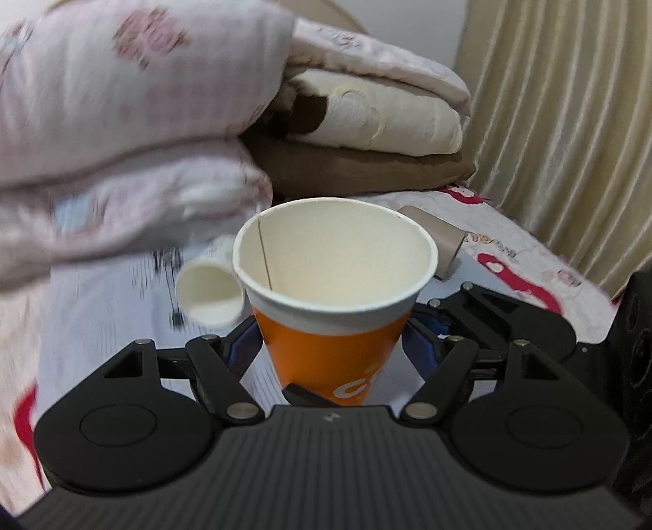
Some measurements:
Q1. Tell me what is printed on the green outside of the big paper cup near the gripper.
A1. The outside of that cup is orange and white rather than green, and part of some white lettering shows near its bottom.

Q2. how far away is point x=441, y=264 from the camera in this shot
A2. about 38.1 cm

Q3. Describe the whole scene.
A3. A black gripper reaches toward an orange and white paper cup, with two smaller cup-like objects lying behind it, one white and one brownish. They are on a patterned fabric surface that looks like a bed, with folded bedding piled at the back. A beige curtain hangs on the right.

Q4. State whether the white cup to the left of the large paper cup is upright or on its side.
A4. It is lying on its side with its open end facing the camera.

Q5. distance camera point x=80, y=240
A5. about 25.8 cm

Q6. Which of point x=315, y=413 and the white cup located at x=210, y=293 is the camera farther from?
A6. the white cup located at x=210, y=293

